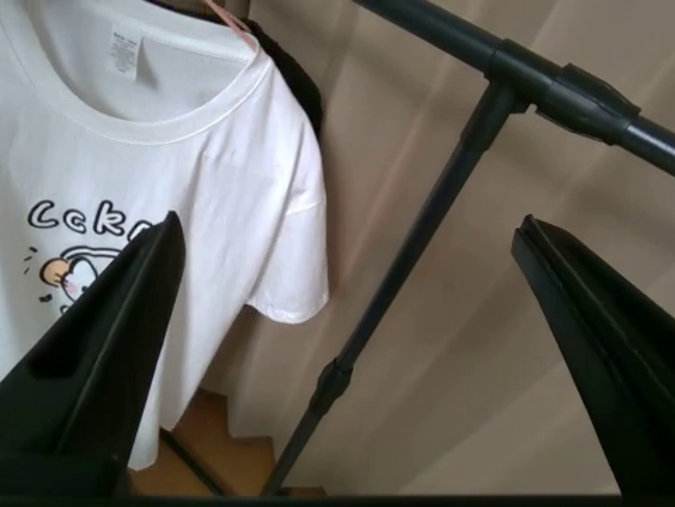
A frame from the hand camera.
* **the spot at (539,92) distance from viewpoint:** 27.2 cm
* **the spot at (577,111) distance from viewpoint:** 26.5 cm
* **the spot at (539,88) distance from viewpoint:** 27.1 cm
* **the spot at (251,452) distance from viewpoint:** 123.2 cm
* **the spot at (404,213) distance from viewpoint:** 69.6 cm
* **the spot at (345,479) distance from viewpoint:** 120.5 cm
